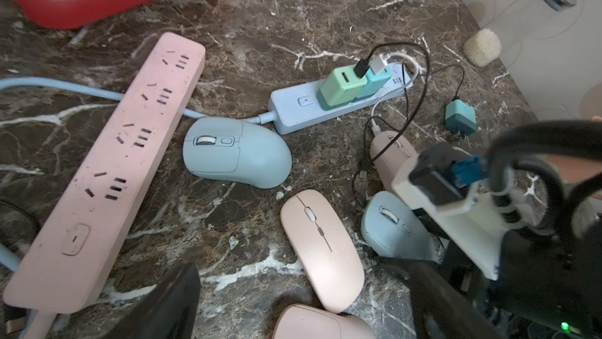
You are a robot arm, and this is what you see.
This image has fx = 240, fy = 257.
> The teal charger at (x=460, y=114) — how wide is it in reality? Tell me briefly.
Best guess: 4.7 centimetres.
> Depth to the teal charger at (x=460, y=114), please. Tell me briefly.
That's 39.1 centimetres.
